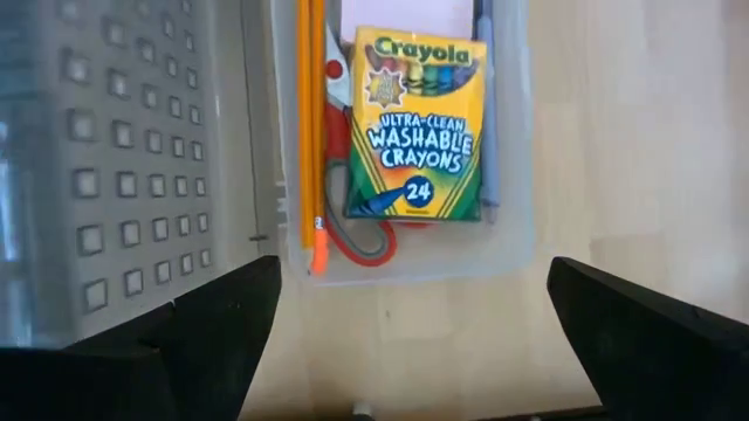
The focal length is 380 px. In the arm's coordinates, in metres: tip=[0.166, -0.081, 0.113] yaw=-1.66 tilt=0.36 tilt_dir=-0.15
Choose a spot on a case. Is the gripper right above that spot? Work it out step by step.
Case: pixel (398, 263)
Going straight down, the gripper lands at: (390, 247)
Gap right in the image ≈ 0.005 m
Gap up in the image ≈ -0.011 m
Image right, in the arm's axes = (cos(yaw), sin(yaw)) = (cos(-1.66), sin(-1.66)) = (-0.089, -0.996)
Image up, in the arm's axes = (-sin(yaw), cos(yaw)) = (0.996, -0.089)
Move = gap right * image right + gap up * image up = 0.005 * (-0.089, -0.996) + (-0.011) * (0.996, -0.089) = (-0.011, -0.004) m
Goal = tip + move = (0.166, -0.081) + (-0.011, -0.004) = (0.155, -0.085) m
Distance to move = sqrt((-0.011)^2 + (-0.004)^2) = 0.012 m
Lined up (within 0.02 m)? 0.012 < 0.02, so yes
